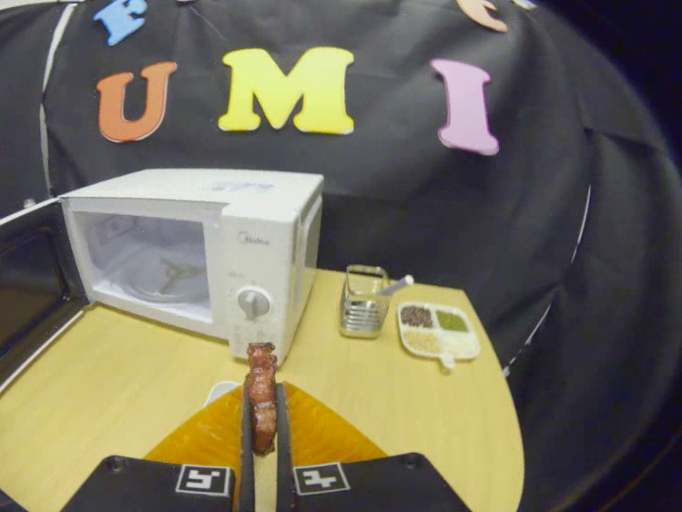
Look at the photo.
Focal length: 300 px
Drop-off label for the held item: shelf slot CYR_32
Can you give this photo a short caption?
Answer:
Gripper holding food near an open microwave
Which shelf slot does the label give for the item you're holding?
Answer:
The label gives shelf slot CYR_32.
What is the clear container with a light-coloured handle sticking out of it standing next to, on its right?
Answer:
A white divided tray
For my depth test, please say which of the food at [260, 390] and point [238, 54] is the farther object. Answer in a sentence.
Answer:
In terms of distance to the camera, between the food at [260, 390] and point [238, 54] the larger belongs to point [238, 54].
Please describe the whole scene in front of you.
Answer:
A white appliance with its door open stands on a light wooden table, with a clear container and a sectioned white tray to its right. My gripper, which has orange fingers, is holding a reddish-brown piece of what looks like meat. Behind the table hangs a black cloth decorated with large colourful letters.
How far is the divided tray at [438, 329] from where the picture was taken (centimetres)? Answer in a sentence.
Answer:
From the viewpoint of this photo, the divided tray at [438, 329] is 55.9 cm away.
